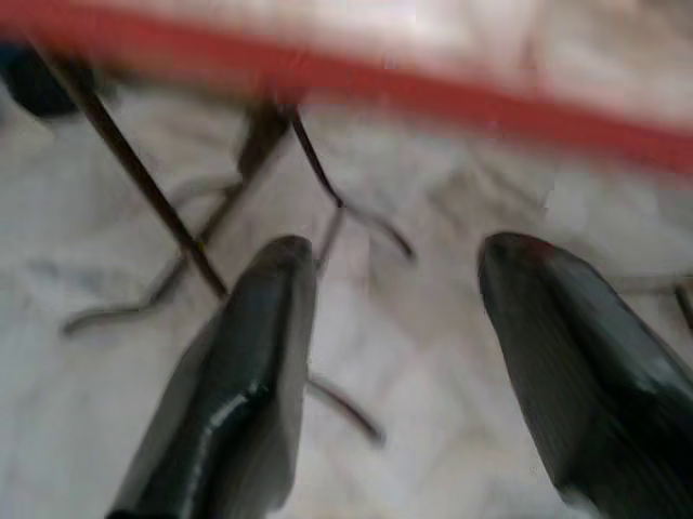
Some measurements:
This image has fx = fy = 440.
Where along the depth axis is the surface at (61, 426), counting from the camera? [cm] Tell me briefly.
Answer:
Approximately 77.0 centimetres.
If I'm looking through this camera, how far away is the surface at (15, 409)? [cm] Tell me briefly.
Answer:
Close to 77.8 centimetres.
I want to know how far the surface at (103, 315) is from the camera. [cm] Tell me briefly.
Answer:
Around 87.2 centimetres.
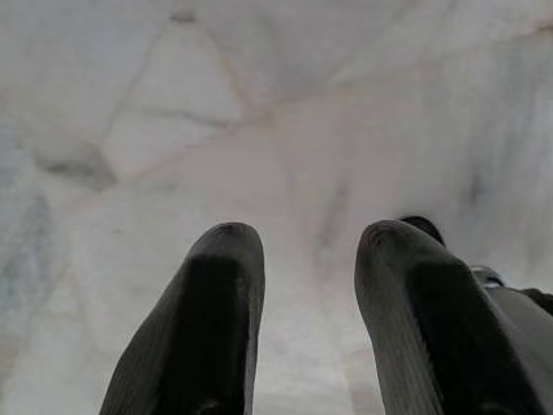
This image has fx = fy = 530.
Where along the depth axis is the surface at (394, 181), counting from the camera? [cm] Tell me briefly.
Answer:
Approximately 64.4 centimetres.
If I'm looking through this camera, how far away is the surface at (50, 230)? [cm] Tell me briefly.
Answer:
Close to 71.3 centimetres.
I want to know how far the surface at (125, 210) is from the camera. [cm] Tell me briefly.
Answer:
Around 69.6 centimetres.
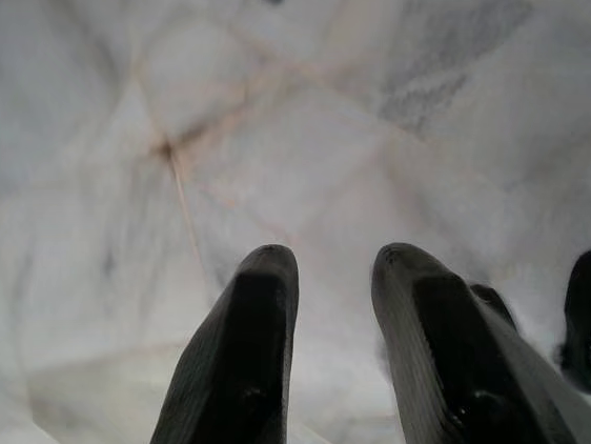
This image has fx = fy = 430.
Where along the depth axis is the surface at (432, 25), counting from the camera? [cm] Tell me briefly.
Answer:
Approximately 63.5 centimetres.
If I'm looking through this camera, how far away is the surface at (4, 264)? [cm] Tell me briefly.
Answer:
Close to 82.9 centimetres.
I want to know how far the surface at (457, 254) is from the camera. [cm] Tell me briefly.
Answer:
Around 61.7 centimetres.
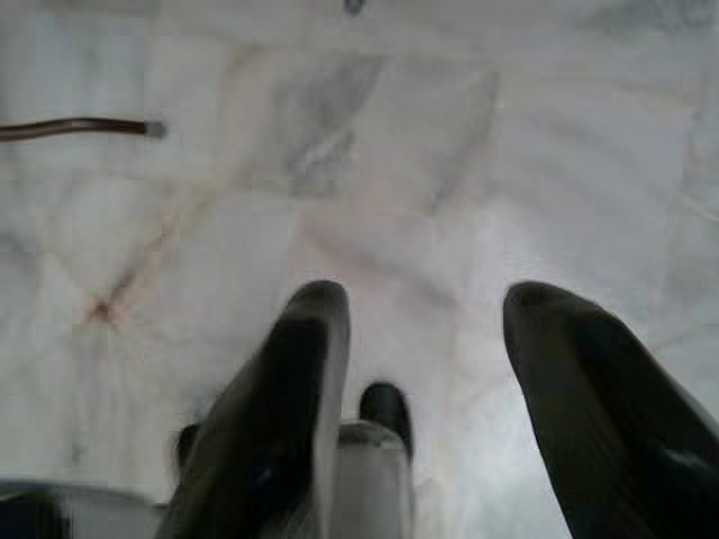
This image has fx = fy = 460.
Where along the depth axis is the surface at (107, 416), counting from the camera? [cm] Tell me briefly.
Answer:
Approximately 67.8 centimetres.
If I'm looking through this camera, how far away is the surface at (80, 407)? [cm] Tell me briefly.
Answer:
Close to 68.6 centimetres.
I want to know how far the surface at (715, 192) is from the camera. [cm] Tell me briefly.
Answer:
Around 62.2 centimetres.
